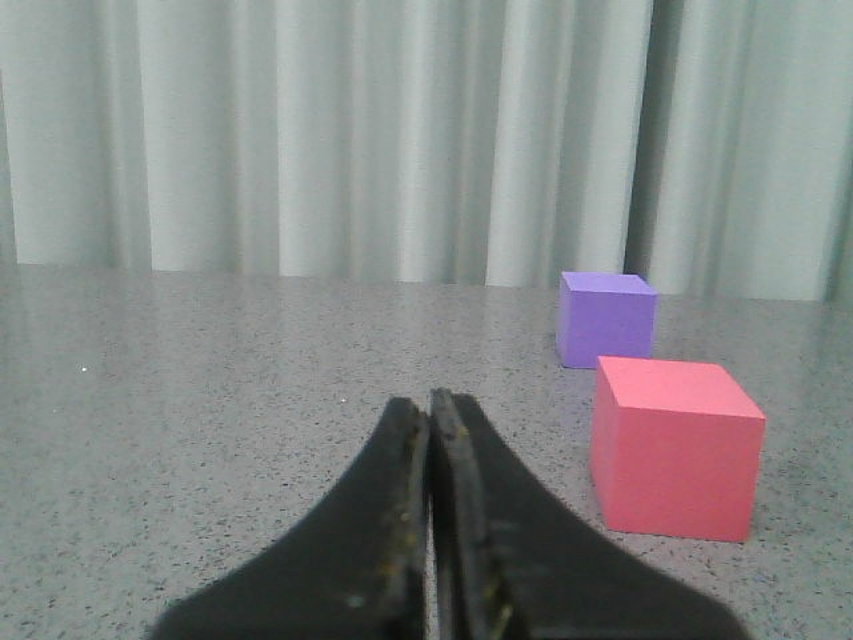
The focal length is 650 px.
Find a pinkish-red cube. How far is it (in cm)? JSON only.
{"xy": [676, 447], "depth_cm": 28.0}
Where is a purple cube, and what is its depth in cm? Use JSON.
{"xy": [607, 319], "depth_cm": 47.4}
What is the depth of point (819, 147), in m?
0.662
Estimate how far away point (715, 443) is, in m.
0.278
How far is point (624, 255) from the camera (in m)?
0.714
